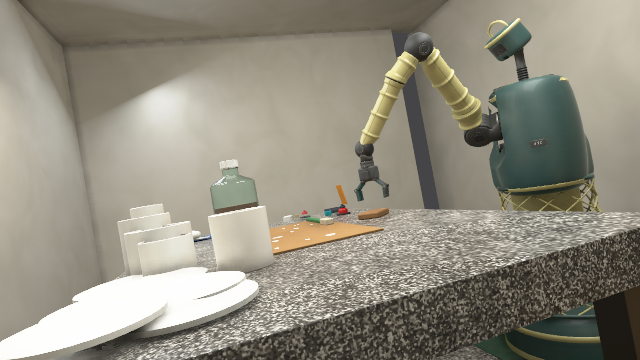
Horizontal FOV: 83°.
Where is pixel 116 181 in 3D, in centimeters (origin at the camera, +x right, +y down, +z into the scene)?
(-160.0, 1.2, 285.1)

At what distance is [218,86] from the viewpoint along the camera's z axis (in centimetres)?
311.9

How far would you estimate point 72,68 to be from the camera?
2820 mm

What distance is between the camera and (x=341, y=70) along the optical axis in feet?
11.306

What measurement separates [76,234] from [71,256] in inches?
7.70

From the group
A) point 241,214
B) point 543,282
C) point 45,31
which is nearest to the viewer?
point 543,282

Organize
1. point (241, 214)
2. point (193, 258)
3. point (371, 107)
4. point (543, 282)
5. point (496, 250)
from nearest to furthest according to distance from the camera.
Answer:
1. point (543, 282)
2. point (496, 250)
3. point (241, 214)
4. point (193, 258)
5. point (371, 107)

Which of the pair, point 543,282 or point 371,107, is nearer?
point 543,282

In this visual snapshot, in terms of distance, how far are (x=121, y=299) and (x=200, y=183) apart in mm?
2457

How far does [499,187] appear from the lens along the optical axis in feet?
5.746

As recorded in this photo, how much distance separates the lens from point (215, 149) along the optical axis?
307.6 centimetres

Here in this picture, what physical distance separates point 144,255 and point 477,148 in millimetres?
2926

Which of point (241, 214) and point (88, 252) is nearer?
point (241, 214)

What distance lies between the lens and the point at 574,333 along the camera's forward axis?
1435mm

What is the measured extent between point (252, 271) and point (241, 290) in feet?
0.807

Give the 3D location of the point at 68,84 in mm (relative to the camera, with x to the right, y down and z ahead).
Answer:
(-1945, -739, 2805)

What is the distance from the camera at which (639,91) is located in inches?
76.64

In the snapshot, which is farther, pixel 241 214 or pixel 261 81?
pixel 261 81

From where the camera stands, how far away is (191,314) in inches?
21.61

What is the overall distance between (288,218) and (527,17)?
7.017ft

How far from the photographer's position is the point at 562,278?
1.966 ft

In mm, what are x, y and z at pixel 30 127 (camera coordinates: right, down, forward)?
(-1645, -298, 2060)

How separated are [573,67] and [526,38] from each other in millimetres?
983
